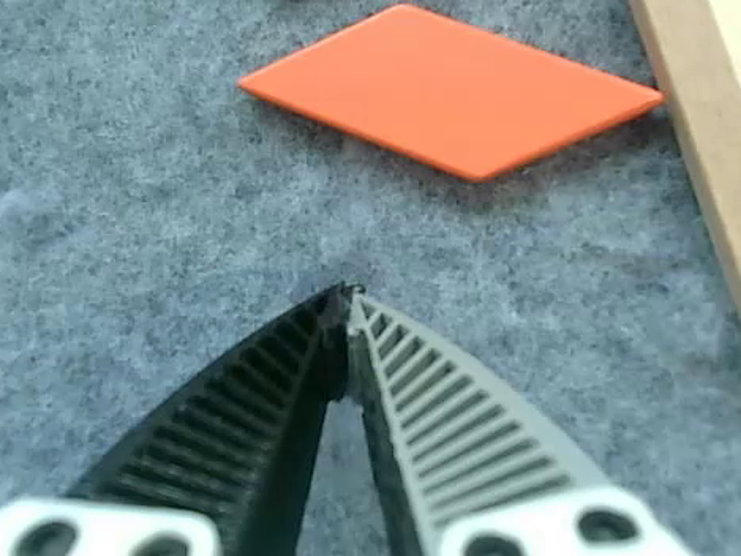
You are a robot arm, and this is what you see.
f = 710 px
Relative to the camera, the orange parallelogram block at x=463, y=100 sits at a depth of 4.8 inches.
